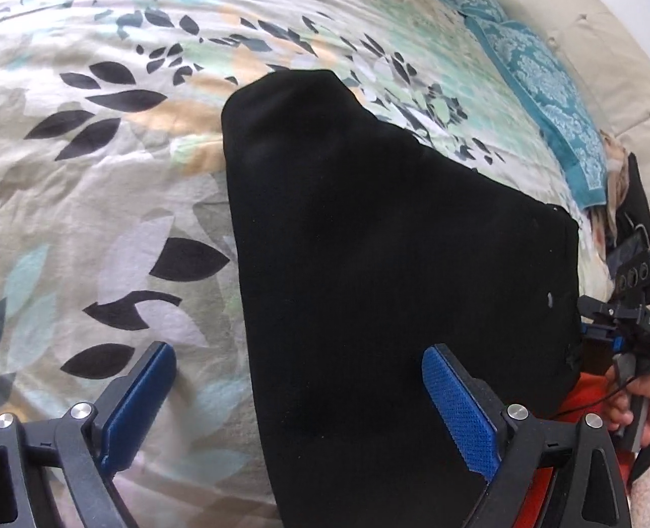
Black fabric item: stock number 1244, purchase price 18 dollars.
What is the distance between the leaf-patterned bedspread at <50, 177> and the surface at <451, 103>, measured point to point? 40.9cm
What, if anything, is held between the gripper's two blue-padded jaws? Nothing is held between the jaws, which are open.
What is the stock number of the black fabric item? The stock number of the black fabric item is 1244.
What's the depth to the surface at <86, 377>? 8.5cm
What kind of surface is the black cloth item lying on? It is lying on a bed with a leaf-patterned cover.
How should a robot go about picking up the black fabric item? Pinch a single edge or corner of it gently and lift slowly so it doesn't bunch up or drag the cover beneath.
